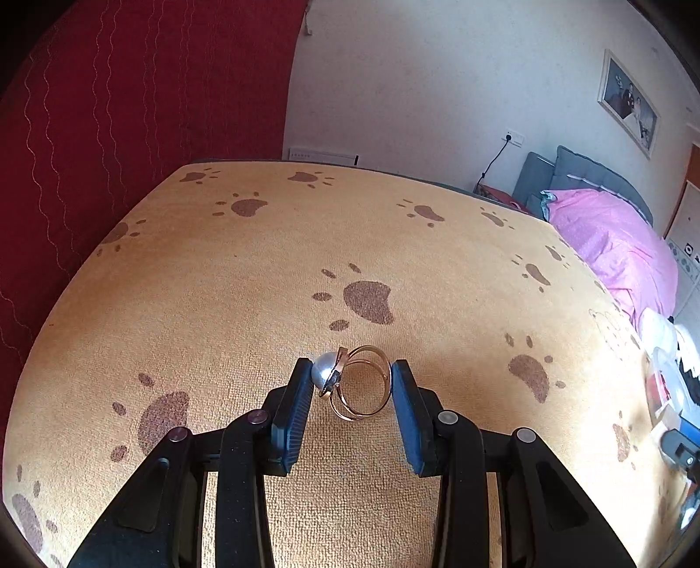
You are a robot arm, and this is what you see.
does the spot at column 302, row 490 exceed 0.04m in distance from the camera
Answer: Yep
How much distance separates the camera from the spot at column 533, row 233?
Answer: 0.400m
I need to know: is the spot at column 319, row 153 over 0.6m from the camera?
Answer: Yep
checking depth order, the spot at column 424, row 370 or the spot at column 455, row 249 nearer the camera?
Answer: The spot at column 424, row 370
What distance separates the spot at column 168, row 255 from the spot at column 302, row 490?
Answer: 0.204m
